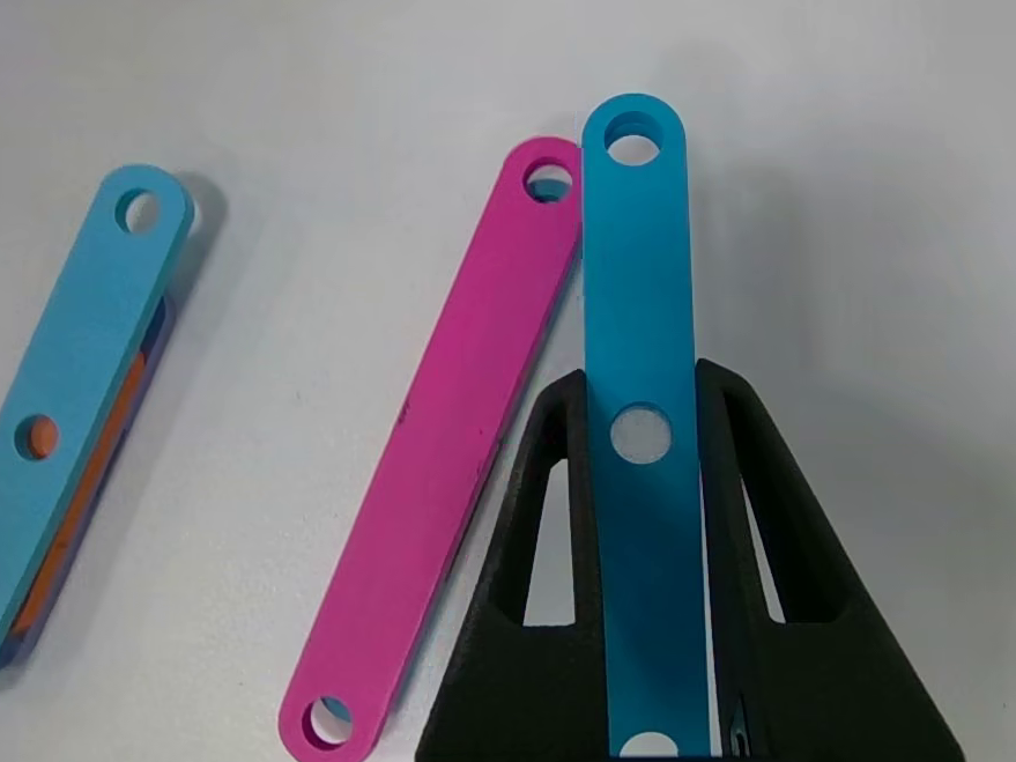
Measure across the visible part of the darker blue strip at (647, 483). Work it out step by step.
Real span ≈ 10.6 cm
Edge pixels: (626, 94), (661, 731)
Span in pixels = √((661 − 626)² + (731 − 94)²) = 638 px
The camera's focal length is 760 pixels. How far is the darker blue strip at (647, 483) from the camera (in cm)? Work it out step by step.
Depth = focal length × real span / span in pixels = 760 × 10.6 / 638 = 12.6 cm
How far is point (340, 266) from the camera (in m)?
0.160
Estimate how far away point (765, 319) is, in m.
0.153
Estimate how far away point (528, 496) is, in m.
0.107
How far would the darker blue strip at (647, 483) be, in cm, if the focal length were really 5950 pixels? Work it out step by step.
Depth = focal length × real span / span in pixels = 5950 × 10.6 / 638 = 98.9 cm
